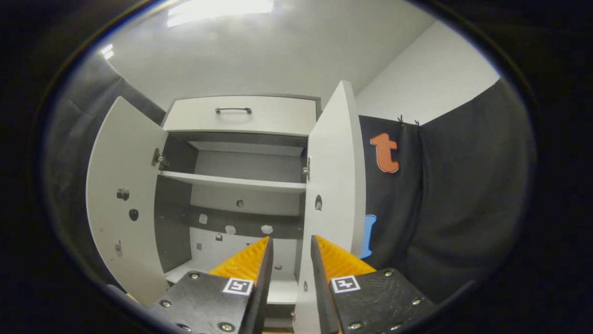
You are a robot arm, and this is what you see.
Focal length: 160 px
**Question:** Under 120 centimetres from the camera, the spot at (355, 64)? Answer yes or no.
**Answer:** No.

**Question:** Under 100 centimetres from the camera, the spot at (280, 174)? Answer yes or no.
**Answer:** Yes.

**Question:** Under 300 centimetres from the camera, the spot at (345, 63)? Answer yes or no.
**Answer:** Yes.

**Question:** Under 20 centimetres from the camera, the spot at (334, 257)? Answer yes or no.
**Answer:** Yes.

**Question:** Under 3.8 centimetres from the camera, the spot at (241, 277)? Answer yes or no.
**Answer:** No.

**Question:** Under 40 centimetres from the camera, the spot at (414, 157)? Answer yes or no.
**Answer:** No.

